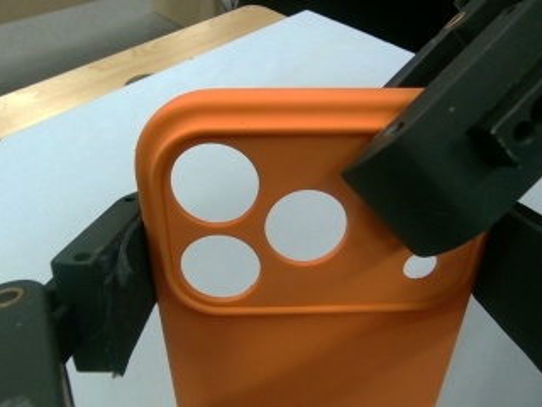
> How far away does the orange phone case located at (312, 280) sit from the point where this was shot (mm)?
85
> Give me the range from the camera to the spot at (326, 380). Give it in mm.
99
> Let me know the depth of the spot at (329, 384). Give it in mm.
100
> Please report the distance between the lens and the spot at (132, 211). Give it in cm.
8.5
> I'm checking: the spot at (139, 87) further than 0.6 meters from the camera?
no
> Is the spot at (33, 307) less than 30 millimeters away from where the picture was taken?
no
